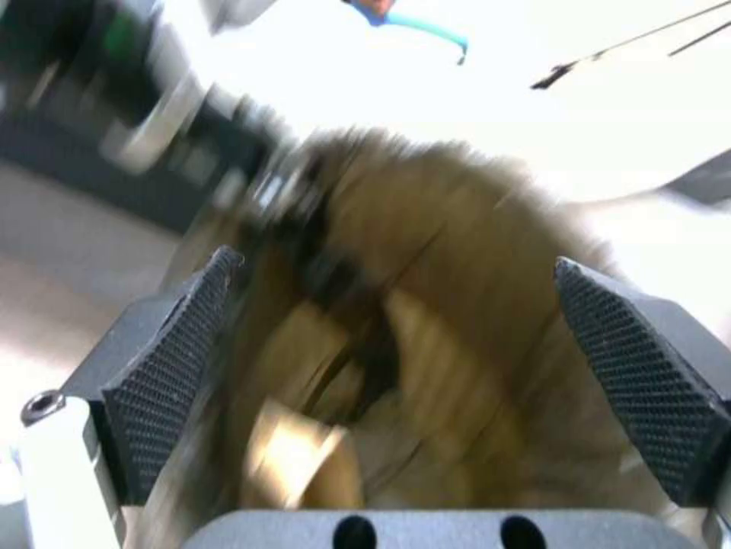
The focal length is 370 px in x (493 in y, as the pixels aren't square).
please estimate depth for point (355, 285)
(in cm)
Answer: Roughly 31.4 centimetres.
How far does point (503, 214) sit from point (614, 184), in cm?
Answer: Roughly 49.2 centimetres.
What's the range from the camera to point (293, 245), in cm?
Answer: Somewhere near 26.7 centimetres.
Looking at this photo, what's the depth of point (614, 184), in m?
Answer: 0.604 metres.
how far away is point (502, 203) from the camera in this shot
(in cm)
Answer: About 23.8 centimetres from the camera.
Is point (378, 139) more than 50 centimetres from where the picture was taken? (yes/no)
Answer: no
